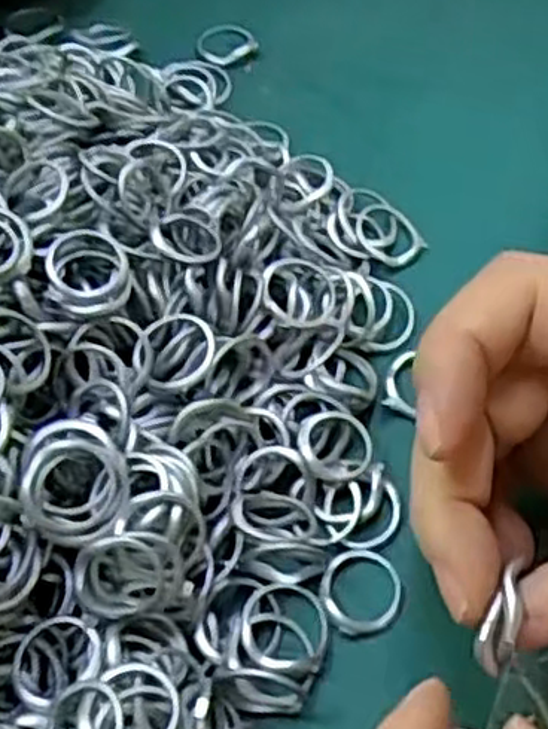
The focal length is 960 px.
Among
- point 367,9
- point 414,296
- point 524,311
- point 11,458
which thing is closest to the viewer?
point 524,311

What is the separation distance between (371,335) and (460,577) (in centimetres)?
10.1

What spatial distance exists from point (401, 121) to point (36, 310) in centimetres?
15.5

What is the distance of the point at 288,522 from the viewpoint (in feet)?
0.845

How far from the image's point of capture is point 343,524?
25.6 centimetres

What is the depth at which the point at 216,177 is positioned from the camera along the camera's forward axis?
11.54 inches

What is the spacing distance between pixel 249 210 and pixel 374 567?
11.2 cm

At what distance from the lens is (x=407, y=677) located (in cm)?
24.1

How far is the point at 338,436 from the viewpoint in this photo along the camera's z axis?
0.266 meters

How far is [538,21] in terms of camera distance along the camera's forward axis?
37.0 centimetres

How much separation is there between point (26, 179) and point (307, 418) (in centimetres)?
10.1

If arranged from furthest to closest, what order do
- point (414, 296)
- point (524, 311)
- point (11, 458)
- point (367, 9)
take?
point (367, 9) > point (414, 296) > point (11, 458) > point (524, 311)

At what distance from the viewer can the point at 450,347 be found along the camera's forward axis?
18.5cm

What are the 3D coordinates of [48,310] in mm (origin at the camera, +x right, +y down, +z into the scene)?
(-57, -14, 253)

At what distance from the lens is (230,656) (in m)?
0.236

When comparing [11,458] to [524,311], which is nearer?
[524,311]

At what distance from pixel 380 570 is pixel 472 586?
6.0 centimetres

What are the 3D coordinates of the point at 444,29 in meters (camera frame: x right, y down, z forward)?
(0.068, -0.135, 0.373)

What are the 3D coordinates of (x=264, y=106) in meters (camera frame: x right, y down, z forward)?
(-0.004, -0.094, 0.348)

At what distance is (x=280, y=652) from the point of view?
0.806ft

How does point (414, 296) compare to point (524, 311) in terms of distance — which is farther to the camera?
point (414, 296)

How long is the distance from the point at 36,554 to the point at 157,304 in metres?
0.072
